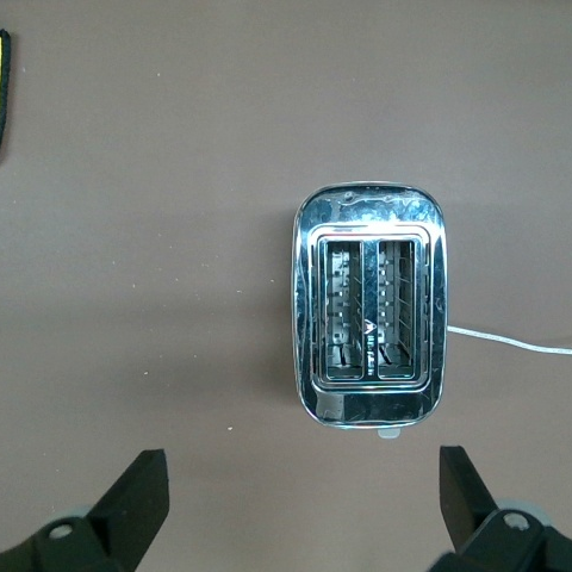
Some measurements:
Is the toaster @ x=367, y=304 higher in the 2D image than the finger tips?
yes
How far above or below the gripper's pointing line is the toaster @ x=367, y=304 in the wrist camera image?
up by 9 mm
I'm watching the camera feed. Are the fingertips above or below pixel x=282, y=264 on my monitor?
below
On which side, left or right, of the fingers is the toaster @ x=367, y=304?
right
